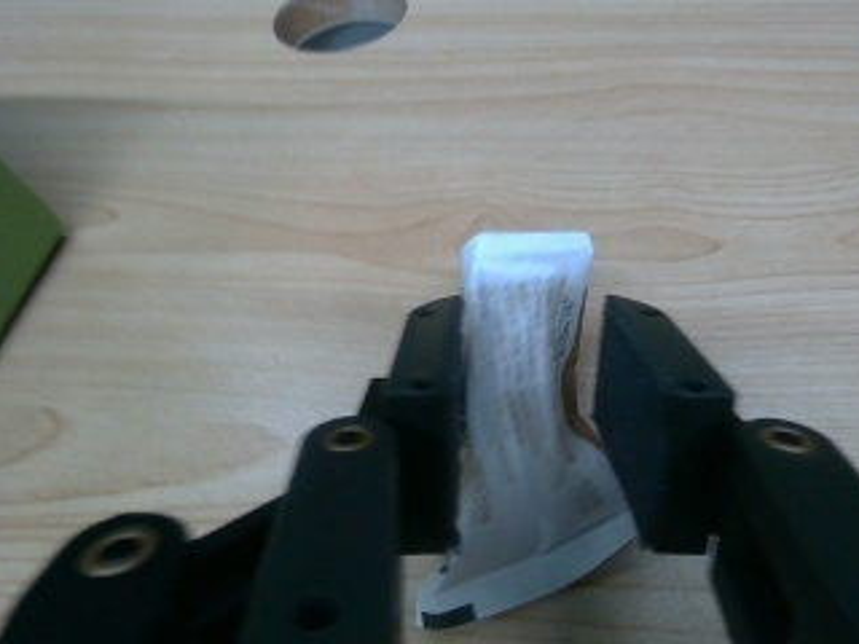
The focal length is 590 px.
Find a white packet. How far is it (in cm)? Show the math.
Location: (524, 403)
Endpoints: (527, 232), (527, 602)
Size in pixels = 602 - 232 = 370 px
True size ≈ 6.2 cm
Depth = focal length · true size / size in pixels = 590 · 6.2 / 370 = 9.9 cm
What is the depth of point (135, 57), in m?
0.211
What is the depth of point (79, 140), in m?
0.186
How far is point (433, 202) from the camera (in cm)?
15.8
